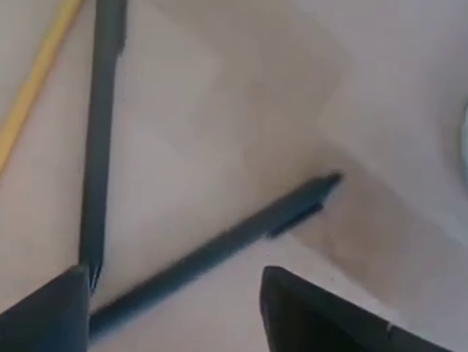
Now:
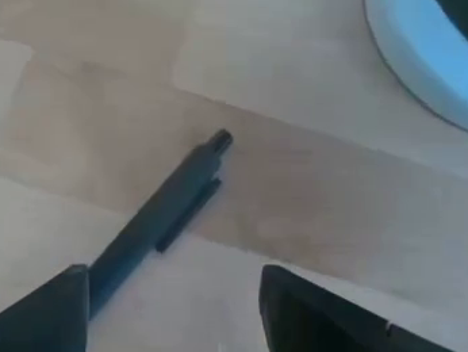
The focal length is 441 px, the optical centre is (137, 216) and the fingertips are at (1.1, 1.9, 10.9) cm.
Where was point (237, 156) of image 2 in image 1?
[341, 192]
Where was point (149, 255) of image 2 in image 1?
[260, 240]
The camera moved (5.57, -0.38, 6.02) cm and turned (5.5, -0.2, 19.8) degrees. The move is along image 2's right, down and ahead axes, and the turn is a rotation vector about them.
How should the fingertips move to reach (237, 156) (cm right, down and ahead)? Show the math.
Same point in image 1: (341, 192)
Lens distortion: small
With the camera's turn undone = (341, 192) rotated by (-5.5, 0.2, -19.8) degrees = (328, 166)
Shift in x = 328 − 237 = 91 px
Pixels from centre = 328 − 137 = 191 px
Depth = (focal length × move right − pixels from centre × move ahead) / shift = (441 × 5.57 − 191 × 6.02) / 91 = (2456.37 − 1149.82) / 91 = 1306.55 / 91 = 14.4 cm
Right of the camera = (x − centre x) × depth / focal length = (237 − 137) × 14.4 / 441 = 3.3 cm
Down from the camera = (y − centre y) × depth / focal length = (156 − 216) × 14.4 / 441 = -2.0 cm
Offset = (right, down, depth) − fingertips = (3.3, -2.0, 14.4) − (1.1, 1.9, 10.9) = (2.2, -3.9, 3.5) cm
Between the fingers? no
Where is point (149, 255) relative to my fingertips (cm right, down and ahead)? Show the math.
Same point in image 1: (260, 240)
Lens distortion: small
With the camera's turn undone = (260, 240) rotated by (-5.5, 0.2, -19.8) degrees = (270, 238)
Shift in x = 270 − 149 = 121 px
Pixels from centre = 270 − 137 = 133 px
Depth = (focal length × move right − pixels from centre × move ahead) / shift = (441 × 5.57 − 133 × 6.02) / 121 = (2456.37 − 800.66) / 121 = 1655.71 / 121 = 13.7 cm
Right of the camera = (x − centre x) × depth / focal length = (149 − 137) × 13.7 / 441 = 0.4 cm
Down from the camera = (y − centre y) × depth / focal length = (255 − 216) × 13.7 / 441 = 1.2 cm
Offset = (right, down, depth) − fingertips = (0.4, 1.2, 13.7) − (1.1, 1.9, 10.9) = (-0.7, -0.7, 2.8) cm
Between the fingers? no
